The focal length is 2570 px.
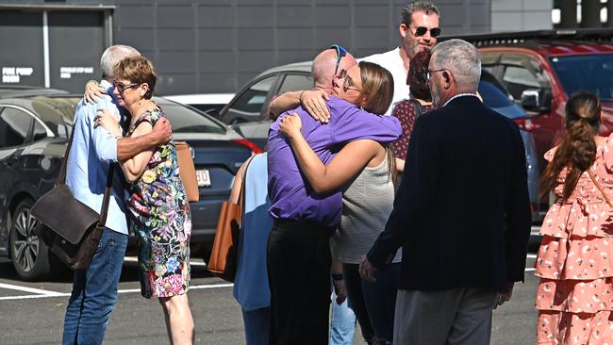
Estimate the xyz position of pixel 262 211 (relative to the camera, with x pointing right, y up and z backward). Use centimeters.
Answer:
(-20, -18, -1189)

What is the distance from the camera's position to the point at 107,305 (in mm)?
13062

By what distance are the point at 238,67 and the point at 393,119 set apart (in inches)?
1321

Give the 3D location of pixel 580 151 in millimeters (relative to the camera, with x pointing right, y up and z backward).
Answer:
(1522, 118, -14297)

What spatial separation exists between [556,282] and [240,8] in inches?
1187

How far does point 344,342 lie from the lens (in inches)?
528

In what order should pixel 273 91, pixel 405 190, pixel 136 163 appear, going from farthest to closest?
1. pixel 273 91
2. pixel 136 163
3. pixel 405 190

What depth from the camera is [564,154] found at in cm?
1443

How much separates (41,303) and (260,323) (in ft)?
24.6

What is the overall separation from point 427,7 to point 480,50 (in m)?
14.5

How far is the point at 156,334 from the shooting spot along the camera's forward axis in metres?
16.9

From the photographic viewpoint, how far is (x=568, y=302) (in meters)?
14.4

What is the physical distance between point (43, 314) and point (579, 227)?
5.49 metres

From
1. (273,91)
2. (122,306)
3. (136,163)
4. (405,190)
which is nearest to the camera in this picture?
(405,190)

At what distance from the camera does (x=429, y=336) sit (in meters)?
9.87

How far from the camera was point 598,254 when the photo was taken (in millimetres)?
14305

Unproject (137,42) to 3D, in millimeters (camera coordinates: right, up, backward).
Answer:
(-2864, 2194, -43531)

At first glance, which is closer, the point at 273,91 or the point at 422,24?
the point at 422,24

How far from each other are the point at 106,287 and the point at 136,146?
2.81 feet

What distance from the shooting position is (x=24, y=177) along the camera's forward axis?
70.5 ft

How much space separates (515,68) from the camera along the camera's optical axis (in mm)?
26937

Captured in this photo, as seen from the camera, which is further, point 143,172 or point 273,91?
point 273,91

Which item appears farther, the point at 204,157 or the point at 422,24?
the point at 204,157
